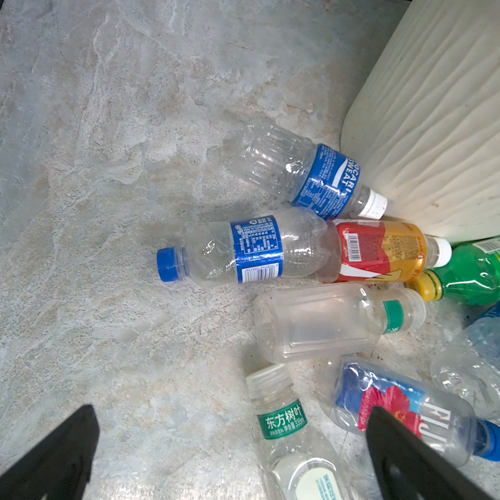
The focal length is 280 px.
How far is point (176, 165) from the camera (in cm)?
31.8
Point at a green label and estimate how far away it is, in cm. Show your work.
Pixel: (283, 424)
Opposite edges: (261, 429), (304, 413)
Size in the image = √((304 − 261)² + (429 − 413)²) = 46 px
Actual size ≈ 3.9 cm
Distance = focal length × actual size / size in the image = 280 × 3.9 / 46 = 23.7 cm
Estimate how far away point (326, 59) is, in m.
0.381
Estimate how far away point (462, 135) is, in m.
0.202
